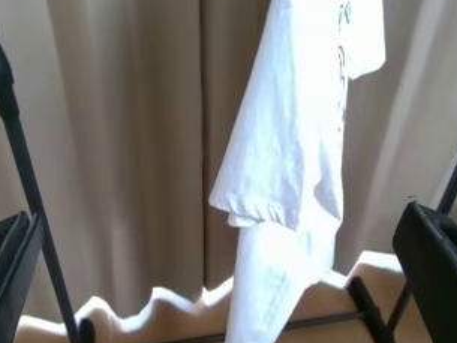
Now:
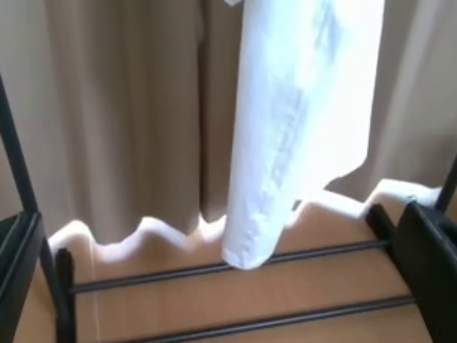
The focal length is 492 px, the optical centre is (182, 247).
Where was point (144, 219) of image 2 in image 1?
[155, 289]
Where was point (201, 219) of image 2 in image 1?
[204, 288]
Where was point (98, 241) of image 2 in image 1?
[117, 316]
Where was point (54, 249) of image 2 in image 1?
[79, 318]
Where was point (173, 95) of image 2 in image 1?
[181, 203]
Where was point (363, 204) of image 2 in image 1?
[346, 276]
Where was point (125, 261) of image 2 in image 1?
[140, 331]
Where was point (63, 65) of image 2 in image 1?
[91, 184]
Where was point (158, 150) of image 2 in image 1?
[168, 241]
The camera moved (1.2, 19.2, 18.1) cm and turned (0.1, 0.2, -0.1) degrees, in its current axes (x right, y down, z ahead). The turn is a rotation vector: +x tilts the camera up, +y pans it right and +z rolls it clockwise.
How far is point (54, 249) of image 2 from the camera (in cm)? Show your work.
Same point in image 1: (79, 318)
Lens distortion: small
With the camera's turn undone = (79, 318) rotated by (-0.1, -0.2, 0.1) degrees = (77, 319)
Parallax in y = 319 - 249 = 70 px
Pixels from centre = 319 - 247 = 72 px
Depth = (focal length * move down - pixels from centre * move ahead) / parallax = (492 * 19.2 - 72 * 18.1) / 70 = (9446.4 - 1303.2) / 70 = 8143.2 / 70 = 116.3 cm
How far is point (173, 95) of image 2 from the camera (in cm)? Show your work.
Same point in image 1: (181, 203)
Lens distortion: small
With the camera's turn undone = (181, 203) rotated by (-0.1, -0.2, 0.1) degrees = (179, 204)
Parallax in y = 204 - 95 = 109 px
Pixels from centre = 204 - 247 = -43 px
Depth = (focal length * move down - pixels from centre * move ahead) / parallax = (492 * 19.2 - (-43) * 18.1) / 109 = (9446.4 - (-778.3)) / 109 = 10224.7 / 109 = 93.8 cm
